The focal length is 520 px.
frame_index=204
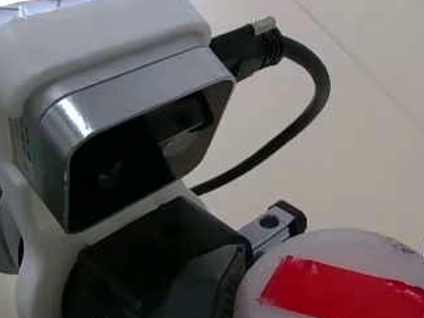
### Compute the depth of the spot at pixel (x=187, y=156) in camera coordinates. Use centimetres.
14.1

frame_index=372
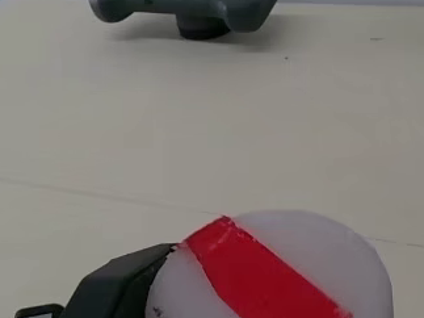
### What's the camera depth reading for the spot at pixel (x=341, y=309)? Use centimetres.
7.6

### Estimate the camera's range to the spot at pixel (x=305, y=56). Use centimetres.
53.3

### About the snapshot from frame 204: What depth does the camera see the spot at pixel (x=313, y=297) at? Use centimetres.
7.9

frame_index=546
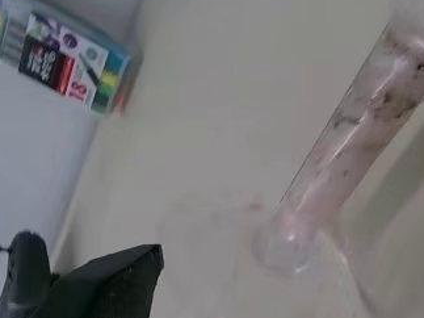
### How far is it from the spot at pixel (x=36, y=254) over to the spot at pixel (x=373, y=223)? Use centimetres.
48.2

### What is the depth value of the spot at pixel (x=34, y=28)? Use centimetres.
50.4

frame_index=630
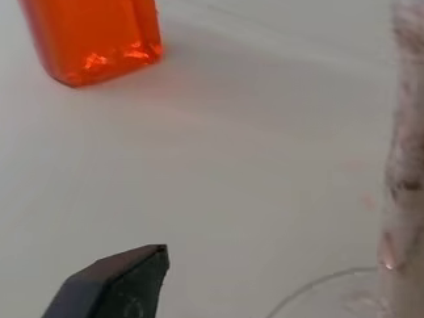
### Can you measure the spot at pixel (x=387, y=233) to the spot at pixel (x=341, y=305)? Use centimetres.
5.2

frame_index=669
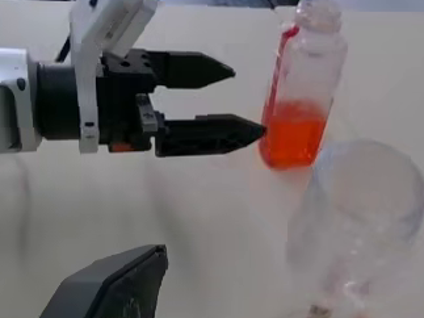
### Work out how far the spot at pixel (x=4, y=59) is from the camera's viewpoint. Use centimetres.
35.0

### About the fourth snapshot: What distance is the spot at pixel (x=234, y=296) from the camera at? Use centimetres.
12.5

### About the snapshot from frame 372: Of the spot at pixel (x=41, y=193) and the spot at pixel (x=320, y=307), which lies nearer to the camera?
spot at pixel (x=320, y=307)

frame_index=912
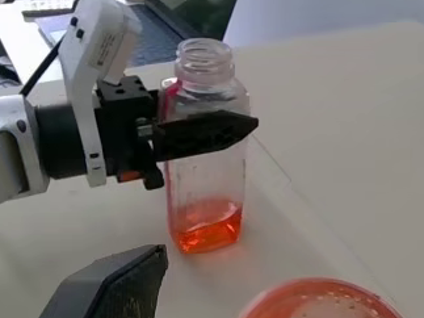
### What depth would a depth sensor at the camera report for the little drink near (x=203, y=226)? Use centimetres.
39.5

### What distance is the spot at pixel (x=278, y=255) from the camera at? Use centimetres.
40.7

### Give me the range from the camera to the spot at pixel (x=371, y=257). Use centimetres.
40.3

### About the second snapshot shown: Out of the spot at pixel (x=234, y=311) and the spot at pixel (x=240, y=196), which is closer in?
spot at pixel (x=234, y=311)

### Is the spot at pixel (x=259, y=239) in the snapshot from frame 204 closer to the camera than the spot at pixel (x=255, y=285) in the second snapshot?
no

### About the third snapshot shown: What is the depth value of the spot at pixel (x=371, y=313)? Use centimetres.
15.0

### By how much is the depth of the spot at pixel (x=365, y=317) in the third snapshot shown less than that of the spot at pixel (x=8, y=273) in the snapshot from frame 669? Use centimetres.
23.3

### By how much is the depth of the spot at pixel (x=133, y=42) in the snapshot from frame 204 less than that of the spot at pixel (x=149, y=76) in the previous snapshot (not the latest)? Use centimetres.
25.3

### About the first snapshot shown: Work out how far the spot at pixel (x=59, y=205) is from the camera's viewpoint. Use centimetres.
12.1

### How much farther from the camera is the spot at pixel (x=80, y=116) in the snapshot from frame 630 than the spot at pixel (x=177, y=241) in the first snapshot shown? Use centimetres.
8.3

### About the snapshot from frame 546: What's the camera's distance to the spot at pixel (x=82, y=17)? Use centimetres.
51.7

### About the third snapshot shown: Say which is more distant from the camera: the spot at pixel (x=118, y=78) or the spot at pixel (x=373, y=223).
spot at pixel (x=118, y=78)

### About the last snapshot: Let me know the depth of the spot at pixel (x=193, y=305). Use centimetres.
36.6

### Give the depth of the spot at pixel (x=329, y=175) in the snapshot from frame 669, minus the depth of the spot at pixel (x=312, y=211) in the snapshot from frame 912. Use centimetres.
-19.7

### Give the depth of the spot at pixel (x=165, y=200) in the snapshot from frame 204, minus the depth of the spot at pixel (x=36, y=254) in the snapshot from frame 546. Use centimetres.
-40.7

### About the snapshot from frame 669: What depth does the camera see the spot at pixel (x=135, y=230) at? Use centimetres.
42.7

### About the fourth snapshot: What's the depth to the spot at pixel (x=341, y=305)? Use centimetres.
11.8

